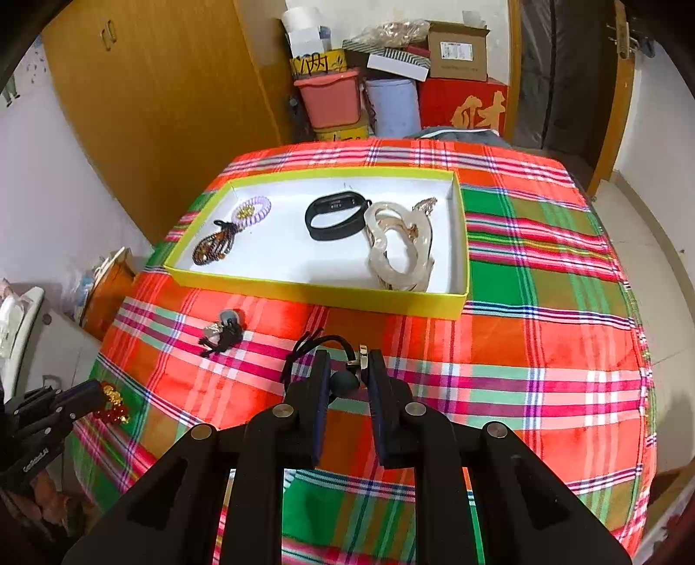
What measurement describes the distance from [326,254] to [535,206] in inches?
9.54

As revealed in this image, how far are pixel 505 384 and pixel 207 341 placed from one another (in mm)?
225

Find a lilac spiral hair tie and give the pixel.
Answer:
(254, 210)

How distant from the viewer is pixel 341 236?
244mm

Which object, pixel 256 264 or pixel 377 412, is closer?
pixel 377 412

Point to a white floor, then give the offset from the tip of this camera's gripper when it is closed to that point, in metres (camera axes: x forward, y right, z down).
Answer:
(304,260), offset (0.111, -0.039, -0.065)

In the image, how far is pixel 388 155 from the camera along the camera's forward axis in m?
0.331

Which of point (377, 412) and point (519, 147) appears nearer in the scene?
point (377, 412)

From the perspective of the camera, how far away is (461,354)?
0.553 ft

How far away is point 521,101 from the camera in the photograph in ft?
3.342

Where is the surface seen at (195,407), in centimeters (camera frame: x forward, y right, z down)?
(17.6, -12.1, 9.3)

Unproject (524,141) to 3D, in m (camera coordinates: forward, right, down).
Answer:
(1.225, 1.151, -0.962)

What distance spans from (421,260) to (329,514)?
0.582 feet

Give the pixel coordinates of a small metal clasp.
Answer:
(363,357)

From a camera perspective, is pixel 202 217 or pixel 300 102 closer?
pixel 202 217

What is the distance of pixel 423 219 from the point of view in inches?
7.31

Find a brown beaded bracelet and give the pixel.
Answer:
(213, 247)

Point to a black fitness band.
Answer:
[337,214]

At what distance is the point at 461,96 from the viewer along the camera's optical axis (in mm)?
780

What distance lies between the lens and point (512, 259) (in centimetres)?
20.5

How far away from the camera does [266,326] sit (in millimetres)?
209

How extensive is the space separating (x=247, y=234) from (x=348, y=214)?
11.3cm
